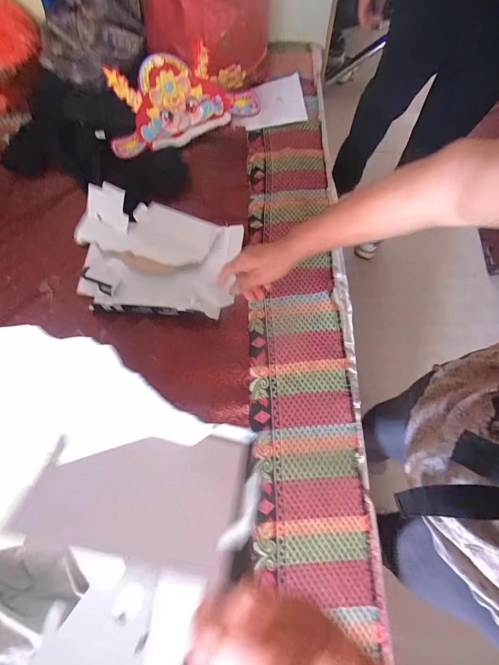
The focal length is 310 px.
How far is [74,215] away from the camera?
81.8 cm

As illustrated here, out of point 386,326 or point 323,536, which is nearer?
point 323,536

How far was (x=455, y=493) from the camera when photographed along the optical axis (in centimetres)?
32.1

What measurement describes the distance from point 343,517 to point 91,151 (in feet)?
4.044

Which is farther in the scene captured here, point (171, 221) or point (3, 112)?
point (3, 112)

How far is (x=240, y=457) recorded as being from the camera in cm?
25.9

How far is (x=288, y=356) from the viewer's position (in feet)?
2.278

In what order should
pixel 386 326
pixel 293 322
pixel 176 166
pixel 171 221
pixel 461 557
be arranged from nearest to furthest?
pixel 461 557 → pixel 293 322 → pixel 171 221 → pixel 176 166 → pixel 386 326

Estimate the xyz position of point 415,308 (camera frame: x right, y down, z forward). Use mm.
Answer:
(686, -101, 1272)

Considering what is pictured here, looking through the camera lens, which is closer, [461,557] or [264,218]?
[461,557]

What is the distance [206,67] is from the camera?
80.9 cm

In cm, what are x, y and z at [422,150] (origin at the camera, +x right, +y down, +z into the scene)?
(70.9, -74.5, 126.3)

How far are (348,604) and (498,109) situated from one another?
1.235 metres

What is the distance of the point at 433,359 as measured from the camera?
1252 mm

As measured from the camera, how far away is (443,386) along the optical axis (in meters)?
0.427

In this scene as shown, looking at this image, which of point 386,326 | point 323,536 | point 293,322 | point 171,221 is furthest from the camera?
point 386,326

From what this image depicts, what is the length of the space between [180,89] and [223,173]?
26.3 centimetres

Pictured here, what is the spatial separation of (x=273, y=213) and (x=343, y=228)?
0.484 meters

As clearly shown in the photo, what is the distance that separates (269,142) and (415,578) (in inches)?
42.27

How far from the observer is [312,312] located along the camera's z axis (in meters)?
0.723

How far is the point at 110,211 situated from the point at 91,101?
42.4cm

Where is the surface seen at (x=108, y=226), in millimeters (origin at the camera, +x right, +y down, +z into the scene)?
(-357, -269, 782)

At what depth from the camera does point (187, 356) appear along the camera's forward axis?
2.322 ft
